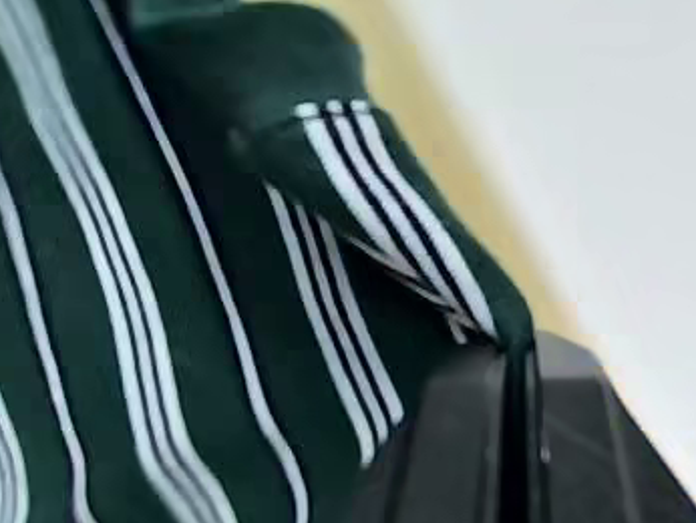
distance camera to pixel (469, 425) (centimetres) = 6.6
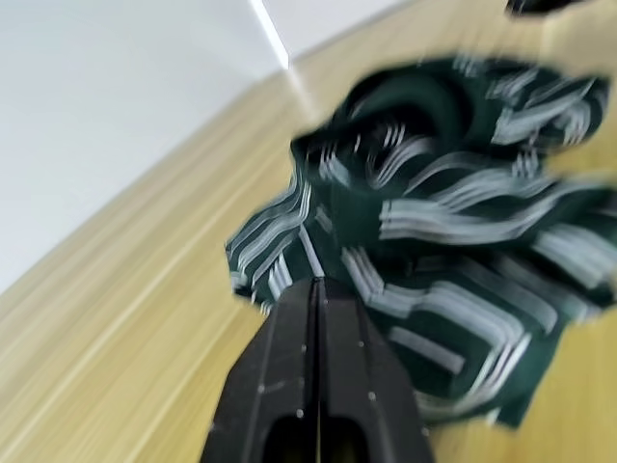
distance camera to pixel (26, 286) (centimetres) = 45.2
